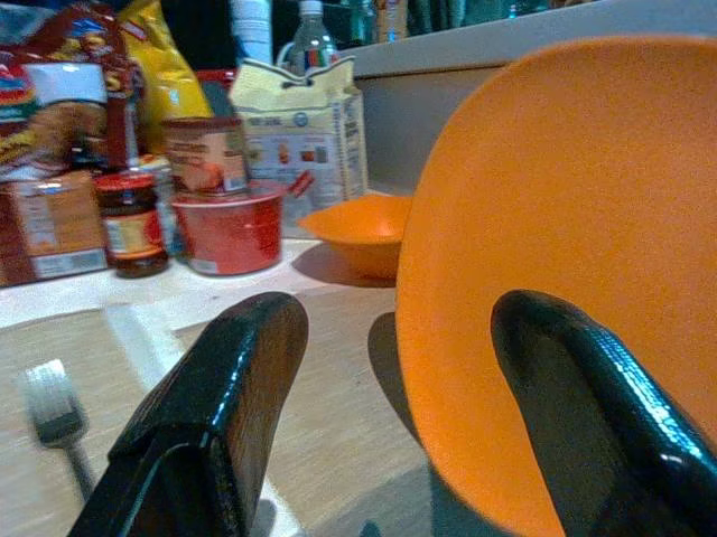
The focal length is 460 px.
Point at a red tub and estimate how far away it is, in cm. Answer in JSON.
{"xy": [232, 232], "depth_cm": 48.3}
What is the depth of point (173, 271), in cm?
52.7
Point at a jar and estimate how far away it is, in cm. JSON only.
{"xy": [126, 195], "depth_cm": 48.2}
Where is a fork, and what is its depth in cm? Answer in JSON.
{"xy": [58, 418], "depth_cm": 27.6}
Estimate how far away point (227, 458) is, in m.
0.06
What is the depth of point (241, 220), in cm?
48.2
